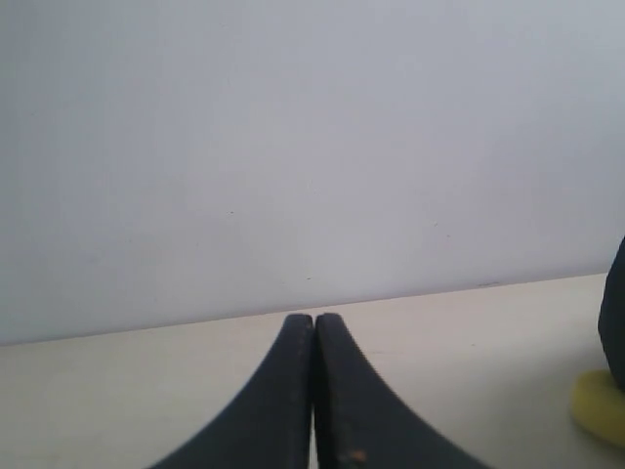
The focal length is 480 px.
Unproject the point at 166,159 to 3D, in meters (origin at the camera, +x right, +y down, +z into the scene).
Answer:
(-0.205, -0.080, 0.686)

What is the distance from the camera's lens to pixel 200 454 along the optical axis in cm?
6.3

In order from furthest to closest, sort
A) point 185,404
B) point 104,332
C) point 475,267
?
point 104,332 > point 475,267 > point 185,404

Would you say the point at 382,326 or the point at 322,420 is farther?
the point at 382,326

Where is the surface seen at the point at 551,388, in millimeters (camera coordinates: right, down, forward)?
(233, 166, 470)

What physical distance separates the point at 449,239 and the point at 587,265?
0.633 feet

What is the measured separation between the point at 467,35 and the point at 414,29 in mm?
65

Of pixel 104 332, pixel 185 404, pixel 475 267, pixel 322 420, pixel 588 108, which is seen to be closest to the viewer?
pixel 322 420

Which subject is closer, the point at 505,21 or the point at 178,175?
the point at 505,21

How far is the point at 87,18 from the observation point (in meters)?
0.631

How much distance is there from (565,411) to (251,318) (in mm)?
434

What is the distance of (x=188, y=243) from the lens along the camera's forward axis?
2.369ft

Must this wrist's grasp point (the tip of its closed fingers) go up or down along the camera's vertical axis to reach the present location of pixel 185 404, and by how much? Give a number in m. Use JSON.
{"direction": "down", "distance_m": 0.179}

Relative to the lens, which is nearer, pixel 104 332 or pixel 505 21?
pixel 505 21

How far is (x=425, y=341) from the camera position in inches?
22.93

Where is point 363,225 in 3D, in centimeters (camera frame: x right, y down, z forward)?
(7.6, 1.3, 68.8)

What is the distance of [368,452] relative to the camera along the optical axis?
0.064 m

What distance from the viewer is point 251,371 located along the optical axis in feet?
1.934

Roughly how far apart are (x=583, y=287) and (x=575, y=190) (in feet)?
0.428

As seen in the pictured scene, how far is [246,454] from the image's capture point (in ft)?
0.206

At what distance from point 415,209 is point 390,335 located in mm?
179

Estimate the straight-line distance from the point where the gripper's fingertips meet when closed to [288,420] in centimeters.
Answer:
4.8

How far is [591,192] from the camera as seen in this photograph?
0.649m

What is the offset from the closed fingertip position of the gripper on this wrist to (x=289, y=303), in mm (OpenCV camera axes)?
(-34, 100, 615)

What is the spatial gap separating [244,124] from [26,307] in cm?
47.2

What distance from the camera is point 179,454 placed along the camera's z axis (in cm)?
6.3

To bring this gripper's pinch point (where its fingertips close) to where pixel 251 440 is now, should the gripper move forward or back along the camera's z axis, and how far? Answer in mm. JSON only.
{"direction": "back", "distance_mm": 53}
